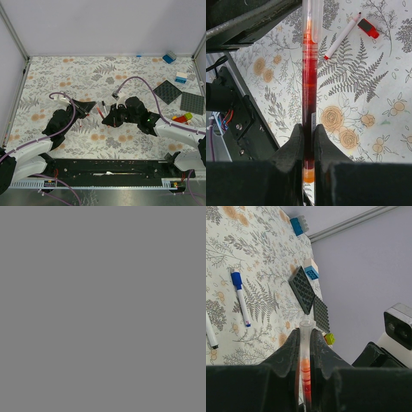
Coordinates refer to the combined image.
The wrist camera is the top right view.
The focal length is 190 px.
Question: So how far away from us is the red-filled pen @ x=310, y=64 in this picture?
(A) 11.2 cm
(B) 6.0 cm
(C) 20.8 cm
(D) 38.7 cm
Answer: A

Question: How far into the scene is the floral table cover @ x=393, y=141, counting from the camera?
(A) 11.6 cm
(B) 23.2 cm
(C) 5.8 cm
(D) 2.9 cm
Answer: B

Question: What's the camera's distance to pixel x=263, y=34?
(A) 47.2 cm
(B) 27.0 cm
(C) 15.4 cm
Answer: C

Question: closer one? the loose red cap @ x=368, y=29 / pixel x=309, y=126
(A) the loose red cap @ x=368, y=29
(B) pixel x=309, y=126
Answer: B

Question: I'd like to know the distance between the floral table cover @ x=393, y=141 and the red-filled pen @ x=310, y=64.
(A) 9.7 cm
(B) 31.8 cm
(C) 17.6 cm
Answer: C

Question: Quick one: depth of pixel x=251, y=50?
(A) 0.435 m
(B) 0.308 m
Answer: A

